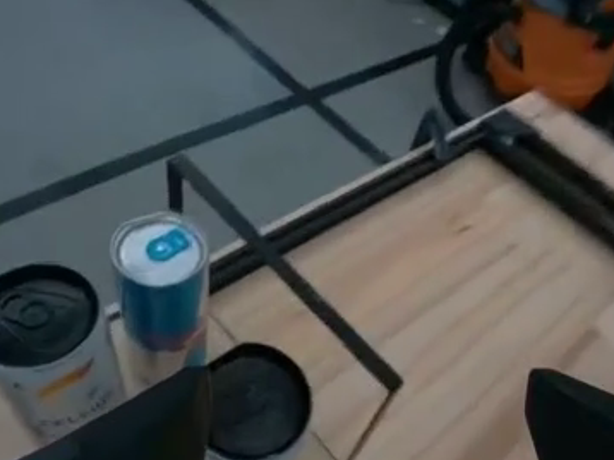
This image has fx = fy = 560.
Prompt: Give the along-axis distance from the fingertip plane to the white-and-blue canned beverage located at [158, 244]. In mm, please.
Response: 201

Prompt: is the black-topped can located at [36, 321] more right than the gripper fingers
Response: no

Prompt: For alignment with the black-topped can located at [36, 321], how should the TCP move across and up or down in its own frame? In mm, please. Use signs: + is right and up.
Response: -140, -36

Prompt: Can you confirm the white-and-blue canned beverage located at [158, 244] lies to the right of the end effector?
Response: no

